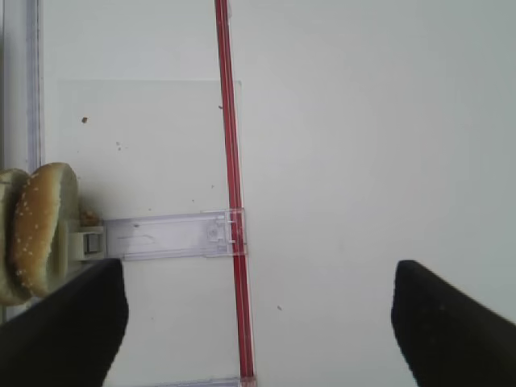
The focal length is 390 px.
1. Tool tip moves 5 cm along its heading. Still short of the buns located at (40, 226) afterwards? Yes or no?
Yes
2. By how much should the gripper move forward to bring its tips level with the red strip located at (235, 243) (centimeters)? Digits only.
18.7
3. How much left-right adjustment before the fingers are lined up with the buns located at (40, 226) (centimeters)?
13.2 to the left
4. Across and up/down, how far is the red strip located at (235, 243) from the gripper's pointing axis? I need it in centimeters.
2.0 to the left / 9.4 down
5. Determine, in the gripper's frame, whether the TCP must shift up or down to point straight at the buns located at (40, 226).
down
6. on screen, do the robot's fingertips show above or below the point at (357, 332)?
Above
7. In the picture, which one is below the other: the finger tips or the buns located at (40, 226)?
The finger tips
